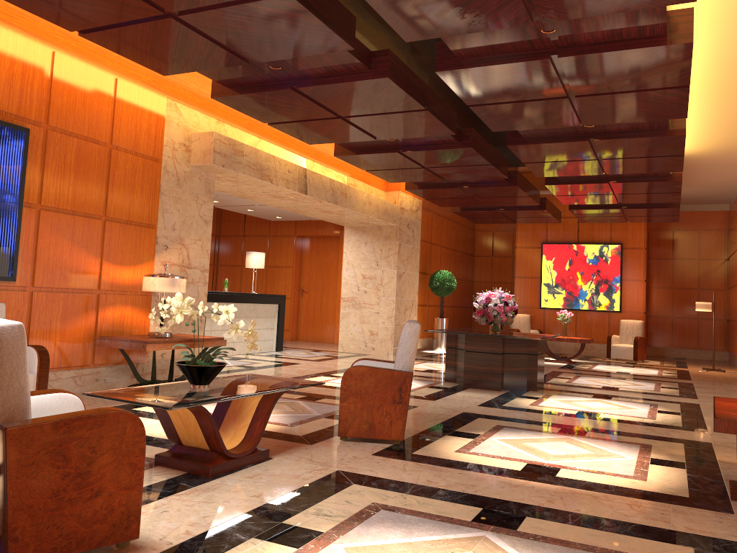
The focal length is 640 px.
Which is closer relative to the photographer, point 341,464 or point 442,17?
point 341,464

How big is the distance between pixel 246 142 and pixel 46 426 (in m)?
7.21

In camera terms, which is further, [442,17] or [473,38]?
[473,38]

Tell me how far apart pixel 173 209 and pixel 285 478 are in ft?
16.0

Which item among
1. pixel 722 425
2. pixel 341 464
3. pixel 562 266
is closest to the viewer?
pixel 722 425

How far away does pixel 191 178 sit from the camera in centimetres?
826

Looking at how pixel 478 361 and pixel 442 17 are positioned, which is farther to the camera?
pixel 478 361

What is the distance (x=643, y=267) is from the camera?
15.8 m

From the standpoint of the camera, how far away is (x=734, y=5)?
20.6 feet

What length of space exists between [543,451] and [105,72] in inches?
230

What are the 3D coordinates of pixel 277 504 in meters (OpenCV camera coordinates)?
(-0.49, 1.36, 3.42)

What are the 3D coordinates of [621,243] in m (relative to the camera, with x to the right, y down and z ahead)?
(6.35, -0.18, 16.00)

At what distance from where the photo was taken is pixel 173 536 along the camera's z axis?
290 centimetres

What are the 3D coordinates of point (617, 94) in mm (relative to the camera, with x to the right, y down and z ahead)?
(2479, -1558, 6358)

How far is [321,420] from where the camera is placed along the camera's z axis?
5.82 meters

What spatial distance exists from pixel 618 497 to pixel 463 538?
133 centimetres

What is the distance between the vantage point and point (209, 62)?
602cm

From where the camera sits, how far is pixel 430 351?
14.9 metres

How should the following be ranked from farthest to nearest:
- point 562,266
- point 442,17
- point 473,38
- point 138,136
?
point 562,266 → point 138,136 → point 473,38 → point 442,17

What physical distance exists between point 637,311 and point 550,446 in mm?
11739

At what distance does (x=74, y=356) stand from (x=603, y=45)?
5888mm

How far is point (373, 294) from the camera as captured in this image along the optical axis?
13701 mm

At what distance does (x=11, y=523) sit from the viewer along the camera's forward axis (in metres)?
2.39
